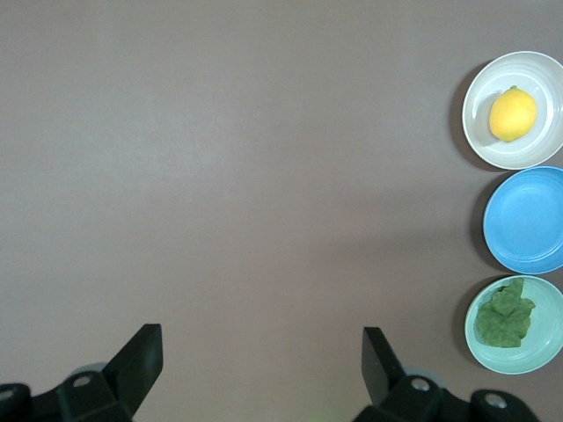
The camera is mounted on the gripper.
> Does the wrinkly green lettuce @ (503, 321) measure wider than 0.12 meters across? True or false?
False
> In the real world, how wide is the lemon in metres?
Something like 0.070 meters.
> how long the wrinkly green lettuce @ (503, 321) in real life
Use metres.
I'd put the wrinkly green lettuce @ (503, 321) at 0.136 meters.
> From the camera, how far is the lemon in metres?
It's roughly 0.547 meters from the lens.
